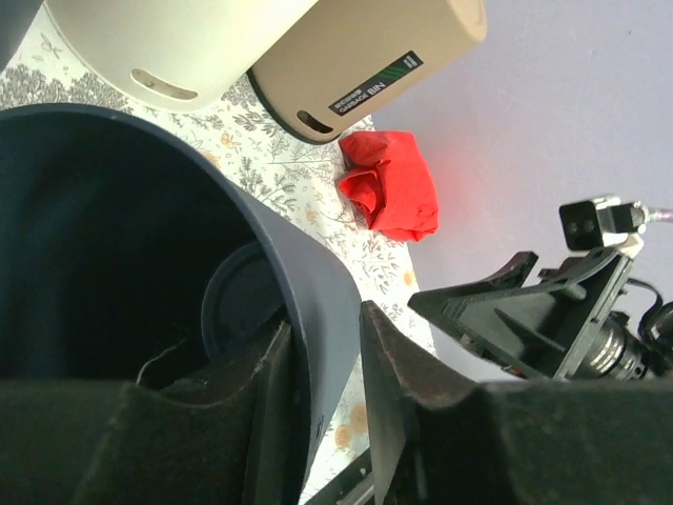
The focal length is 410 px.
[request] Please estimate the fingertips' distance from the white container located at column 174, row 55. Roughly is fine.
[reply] 12 inches
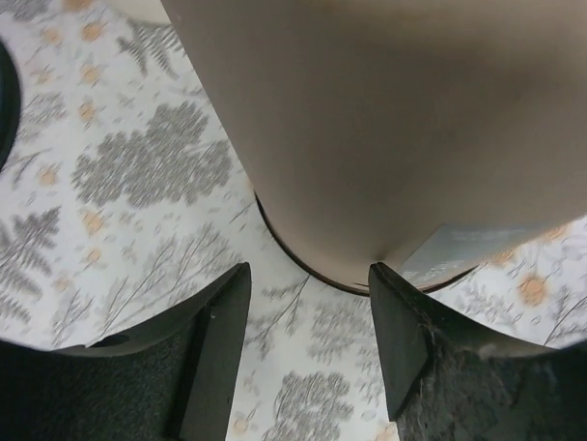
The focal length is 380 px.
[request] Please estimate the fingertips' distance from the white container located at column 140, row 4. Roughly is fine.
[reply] 11 inches
